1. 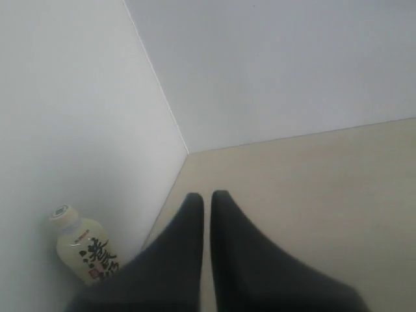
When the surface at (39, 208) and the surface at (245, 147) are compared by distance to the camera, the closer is the surface at (39, 208).
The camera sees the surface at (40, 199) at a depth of 44.6 cm.
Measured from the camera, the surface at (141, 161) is 69.1 cm away.
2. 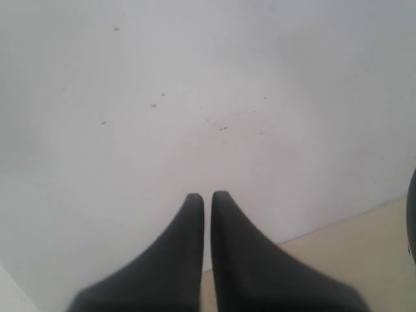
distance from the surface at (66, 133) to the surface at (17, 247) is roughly 27.3 cm
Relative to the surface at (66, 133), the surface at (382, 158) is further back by 13.8 cm.
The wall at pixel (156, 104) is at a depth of 58.2 cm.
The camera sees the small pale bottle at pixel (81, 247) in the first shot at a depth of 42.5 cm.
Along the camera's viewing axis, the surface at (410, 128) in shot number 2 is 69.6 cm out.
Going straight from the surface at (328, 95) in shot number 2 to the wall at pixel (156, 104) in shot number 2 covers 33.7 cm.
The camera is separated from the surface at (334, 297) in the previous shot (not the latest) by 5.4 cm.
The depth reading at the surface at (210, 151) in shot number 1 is 88.8 cm.
